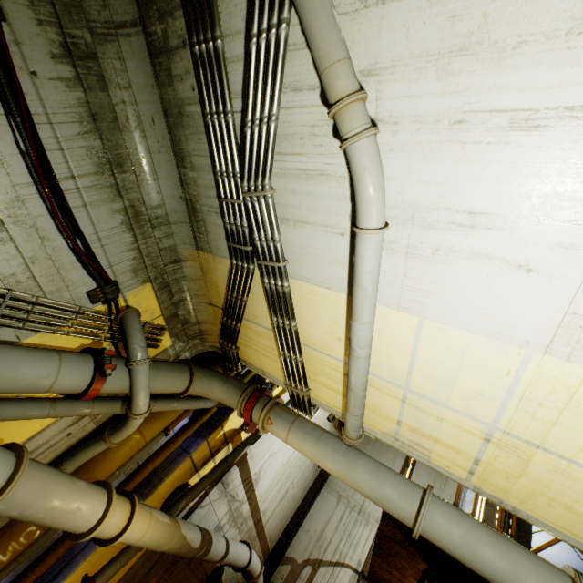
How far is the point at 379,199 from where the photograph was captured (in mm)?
2396

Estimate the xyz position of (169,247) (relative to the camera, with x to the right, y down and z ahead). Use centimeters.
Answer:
(-198, -72, 476)

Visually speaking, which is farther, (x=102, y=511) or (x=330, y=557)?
(x=330, y=557)

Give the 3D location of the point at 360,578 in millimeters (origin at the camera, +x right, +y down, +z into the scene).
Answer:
(2721, 11369, 11531)

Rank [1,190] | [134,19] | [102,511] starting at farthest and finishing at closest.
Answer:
[102,511] → [134,19] → [1,190]

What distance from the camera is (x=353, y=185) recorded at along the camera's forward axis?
244 centimetres

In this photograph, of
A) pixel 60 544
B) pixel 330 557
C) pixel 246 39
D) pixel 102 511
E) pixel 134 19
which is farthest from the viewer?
pixel 330 557

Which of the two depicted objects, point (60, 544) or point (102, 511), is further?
point (60, 544)

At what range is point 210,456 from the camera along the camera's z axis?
285 inches

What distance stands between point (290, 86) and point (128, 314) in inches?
140

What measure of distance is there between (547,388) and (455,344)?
0.76 m

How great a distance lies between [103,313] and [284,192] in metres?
3.11

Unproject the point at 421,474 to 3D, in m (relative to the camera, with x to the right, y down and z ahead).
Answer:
(6.63, 9.33, 14.88)

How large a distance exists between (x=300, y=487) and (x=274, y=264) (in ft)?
44.1

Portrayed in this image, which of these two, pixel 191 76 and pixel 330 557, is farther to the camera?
pixel 330 557

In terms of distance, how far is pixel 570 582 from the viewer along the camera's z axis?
2971 millimetres

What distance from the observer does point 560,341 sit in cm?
227

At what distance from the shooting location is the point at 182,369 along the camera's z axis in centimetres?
490

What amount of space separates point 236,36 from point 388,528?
32.0 ft

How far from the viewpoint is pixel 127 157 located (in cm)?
395

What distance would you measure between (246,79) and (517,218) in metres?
2.70

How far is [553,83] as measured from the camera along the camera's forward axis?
1705 millimetres

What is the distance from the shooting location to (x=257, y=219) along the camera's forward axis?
3.42m
